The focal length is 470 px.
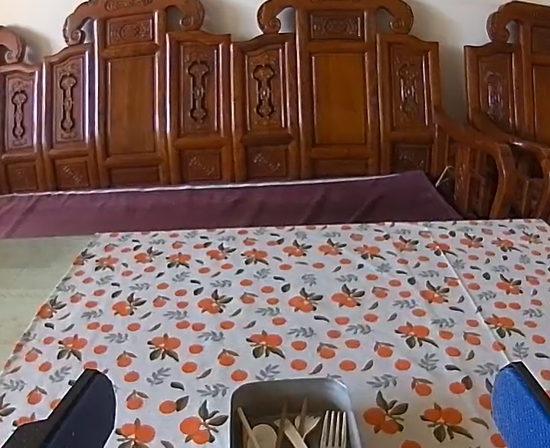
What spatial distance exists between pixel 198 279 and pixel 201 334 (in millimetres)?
156

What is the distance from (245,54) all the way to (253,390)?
4.200ft

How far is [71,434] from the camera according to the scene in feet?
0.296

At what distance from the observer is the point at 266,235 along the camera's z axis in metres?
0.933

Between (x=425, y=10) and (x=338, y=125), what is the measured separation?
53.2cm

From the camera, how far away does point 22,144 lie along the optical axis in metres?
1.589

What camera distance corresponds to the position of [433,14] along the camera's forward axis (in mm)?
1486

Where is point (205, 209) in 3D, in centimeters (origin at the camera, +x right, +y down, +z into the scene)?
(-20.2, -4.4, 136.1)

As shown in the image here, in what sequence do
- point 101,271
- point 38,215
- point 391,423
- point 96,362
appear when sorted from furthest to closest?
point 38,215 > point 101,271 > point 96,362 > point 391,423

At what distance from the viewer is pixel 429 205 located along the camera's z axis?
1314 millimetres

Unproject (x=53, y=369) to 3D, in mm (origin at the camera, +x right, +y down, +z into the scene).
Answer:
(-309, 197, 578)

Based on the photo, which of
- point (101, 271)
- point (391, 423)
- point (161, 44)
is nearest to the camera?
point (391, 423)

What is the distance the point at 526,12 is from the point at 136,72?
4.643ft

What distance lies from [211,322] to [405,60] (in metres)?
1.202

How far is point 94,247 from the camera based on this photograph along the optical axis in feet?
3.000

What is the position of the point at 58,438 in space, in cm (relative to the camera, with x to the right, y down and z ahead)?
(-4.6, 4.4, 8.5)

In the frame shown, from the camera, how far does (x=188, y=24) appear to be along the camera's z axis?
1.496m

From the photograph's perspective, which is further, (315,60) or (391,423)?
(315,60)

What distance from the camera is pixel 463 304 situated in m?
0.683

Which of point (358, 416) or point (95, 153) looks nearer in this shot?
point (358, 416)

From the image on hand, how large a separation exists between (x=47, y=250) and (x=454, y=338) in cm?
79.4

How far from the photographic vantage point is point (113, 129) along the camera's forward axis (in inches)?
61.89
